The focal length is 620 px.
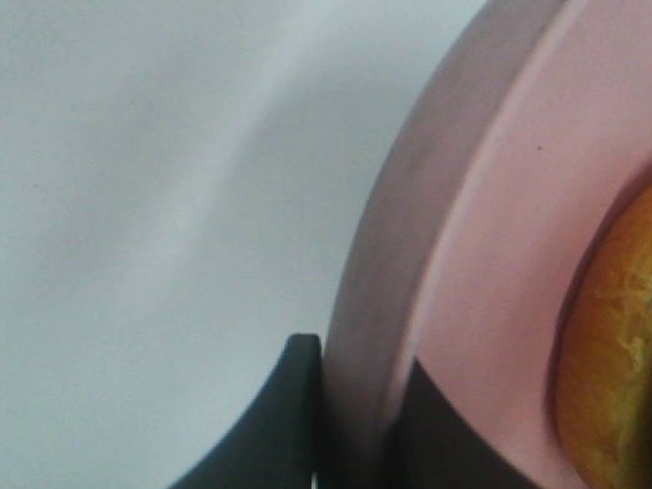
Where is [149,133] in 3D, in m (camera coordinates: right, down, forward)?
(-0.065, -0.041, 0.232)

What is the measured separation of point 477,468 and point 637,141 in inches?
4.37

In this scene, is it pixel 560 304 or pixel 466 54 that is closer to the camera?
pixel 466 54

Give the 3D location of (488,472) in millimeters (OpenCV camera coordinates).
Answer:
(19, 27, 75)

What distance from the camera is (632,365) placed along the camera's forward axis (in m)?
0.14

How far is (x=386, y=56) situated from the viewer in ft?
1.00

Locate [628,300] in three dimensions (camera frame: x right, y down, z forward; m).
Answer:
(0.071, 0.013, 0.146)

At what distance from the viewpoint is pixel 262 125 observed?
263 millimetres

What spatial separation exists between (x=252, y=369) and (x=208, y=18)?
0.15m

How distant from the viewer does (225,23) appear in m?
0.25

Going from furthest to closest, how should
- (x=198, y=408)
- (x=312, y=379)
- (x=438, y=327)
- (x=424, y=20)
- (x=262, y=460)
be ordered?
(x=424, y=20) → (x=198, y=408) → (x=438, y=327) → (x=312, y=379) → (x=262, y=460)

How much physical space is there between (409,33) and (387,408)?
26.4 cm

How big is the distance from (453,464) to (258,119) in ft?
0.68

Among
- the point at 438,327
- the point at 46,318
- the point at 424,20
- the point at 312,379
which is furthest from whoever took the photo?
the point at 424,20

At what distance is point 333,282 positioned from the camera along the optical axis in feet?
0.98

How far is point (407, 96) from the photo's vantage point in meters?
0.32

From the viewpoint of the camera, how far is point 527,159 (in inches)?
5.20

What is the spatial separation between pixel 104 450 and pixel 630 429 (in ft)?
0.58

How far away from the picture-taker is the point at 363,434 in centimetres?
8.7

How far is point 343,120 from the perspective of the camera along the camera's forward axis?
0.959 feet

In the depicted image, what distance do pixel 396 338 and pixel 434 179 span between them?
2.2cm

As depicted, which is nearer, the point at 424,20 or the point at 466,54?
the point at 466,54
